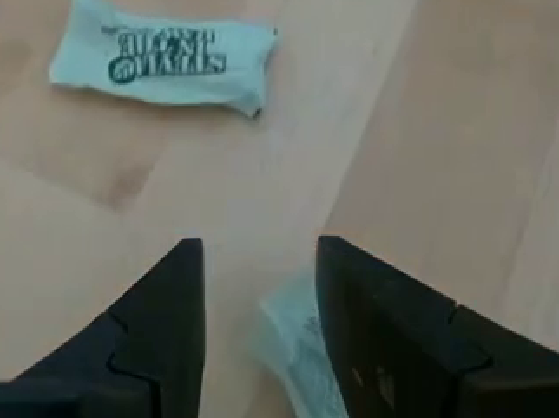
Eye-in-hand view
(1) how much do we translate the arm in the plane at right angles to the fingers to target the packet at pixel (x=290, y=349)
Round it. Spell it out.
Solution: right: zero inches, down: one inch
